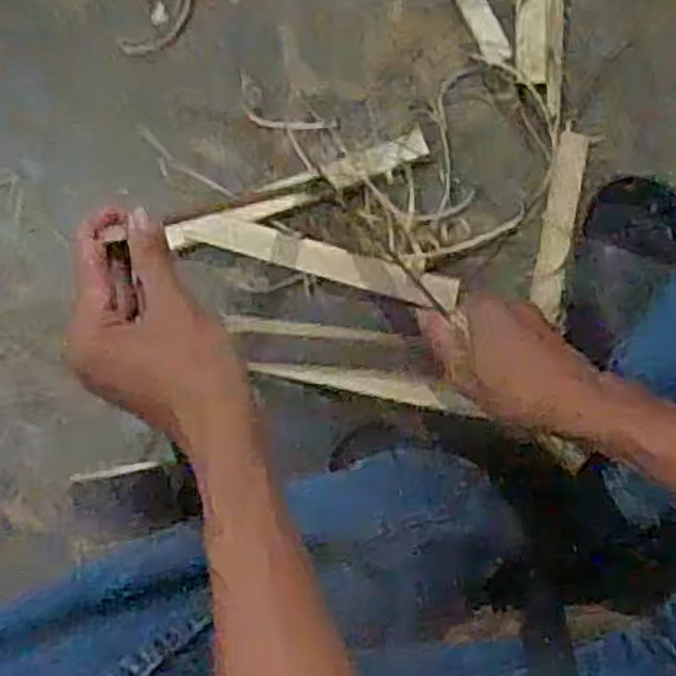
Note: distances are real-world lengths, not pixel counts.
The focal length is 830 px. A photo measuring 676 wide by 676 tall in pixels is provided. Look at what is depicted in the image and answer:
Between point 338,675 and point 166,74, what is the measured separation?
1.631 ft

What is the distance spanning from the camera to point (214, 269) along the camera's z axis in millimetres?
676

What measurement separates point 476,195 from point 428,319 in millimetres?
145

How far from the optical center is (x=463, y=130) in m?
0.64

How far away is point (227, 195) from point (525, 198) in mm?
234

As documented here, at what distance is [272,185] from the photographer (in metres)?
0.66

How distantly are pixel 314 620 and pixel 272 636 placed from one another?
0.02 m

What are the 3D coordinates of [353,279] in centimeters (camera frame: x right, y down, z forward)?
(1.4, -4.6, 65.1)

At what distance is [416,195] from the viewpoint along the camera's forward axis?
0.64 meters

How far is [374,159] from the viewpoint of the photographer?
0.64 metres

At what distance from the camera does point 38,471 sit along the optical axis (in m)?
0.71

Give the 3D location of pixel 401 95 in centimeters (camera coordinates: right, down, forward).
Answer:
(5.2, -19.2, 64.6)

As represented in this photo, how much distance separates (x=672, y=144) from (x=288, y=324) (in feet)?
1.07

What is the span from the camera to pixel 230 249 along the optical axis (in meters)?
0.66

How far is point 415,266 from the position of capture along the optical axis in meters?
0.64

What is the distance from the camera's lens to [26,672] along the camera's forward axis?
40.5cm

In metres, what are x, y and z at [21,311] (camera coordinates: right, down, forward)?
(-0.258, -0.023, 0.720)

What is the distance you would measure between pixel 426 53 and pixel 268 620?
451 millimetres
